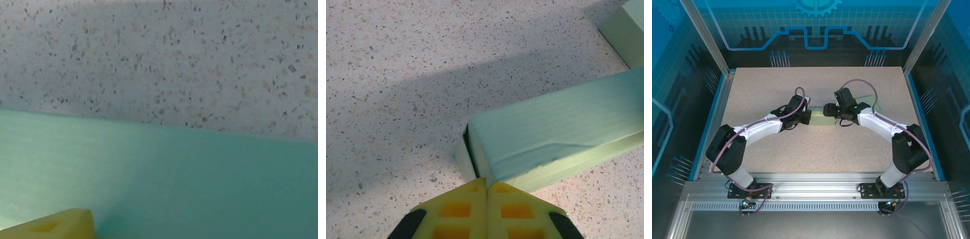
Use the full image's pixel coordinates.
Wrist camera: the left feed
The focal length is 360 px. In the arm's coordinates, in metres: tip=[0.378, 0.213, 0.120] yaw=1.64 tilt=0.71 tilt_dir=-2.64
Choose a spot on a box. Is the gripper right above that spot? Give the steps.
Box: at (138, 191)
Going straight down, the gripper lands at: (208, 226)
Offset right in the image ≈ -0.020 m
Offset up in the image ≈ 0.008 m
Image right, in the arm's axes = (cos(yaw), sin(yaw)) = (cos(1.64), sin(1.64)) = (-0.069, 0.998)
Image up, in the arm's axes = (-sin(yaw), cos(yaw)) = (-0.998, -0.069)
Move = offset right × image right + offset up × image up = -0.020 × (-0.069, 0.998) + 0.008 × (-0.998, -0.069) = (-0.007, -0.021) m
Goal = tip + move = (0.378, 0.213) + (-0.007, -0.021) = (0.371, 0.192) m
Distance to move = √((-0.007)² + (-0.021)²) = 0.022 m
Lined up (within 0.02 m)? 0.022 ≥ 0.02, so no
